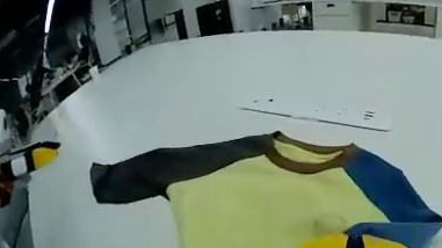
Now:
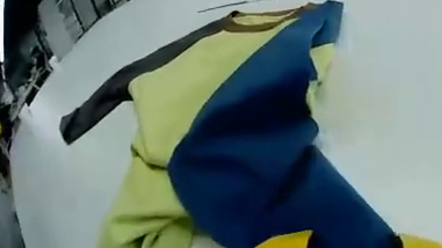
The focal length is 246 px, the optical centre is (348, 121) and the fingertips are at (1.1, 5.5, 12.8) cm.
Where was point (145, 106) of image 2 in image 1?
[186, 226]
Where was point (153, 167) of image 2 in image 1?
out of view
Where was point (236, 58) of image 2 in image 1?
[277, 204]
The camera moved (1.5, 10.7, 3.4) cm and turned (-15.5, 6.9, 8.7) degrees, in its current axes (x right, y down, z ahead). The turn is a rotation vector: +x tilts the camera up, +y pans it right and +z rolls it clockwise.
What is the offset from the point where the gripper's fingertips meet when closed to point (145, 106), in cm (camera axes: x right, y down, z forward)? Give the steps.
Match in image 1: (186, 226)
Lens distortion: too large to triangulate
Depth ≈ 16.9 cm
Right of the camera ≈ -18.8 cm
Down from the camera ≈ -1.5 cm
Offset = (right, down, depth) − fingertips = (-18.8, -1.5, 16.9) − (1.1, 5.5, 12.8) = (-19.9, -7.0, 4.1) cm
Between the fingers? no
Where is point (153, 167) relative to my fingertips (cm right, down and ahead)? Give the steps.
Match in image 1: out of view, so can't triangulate
Depth ≈ 13.3 cm
Right of the camera ≈ -14.0 cm
Down from the camera ≈ 3.3 cm
Offset = (right, down, depth) − fingertips = (-14.0, 3.3, 13.3) − (1.1, 5.5, 12.8) = (-15.1, -2.2, 0.5) cm
Between the fingers? no
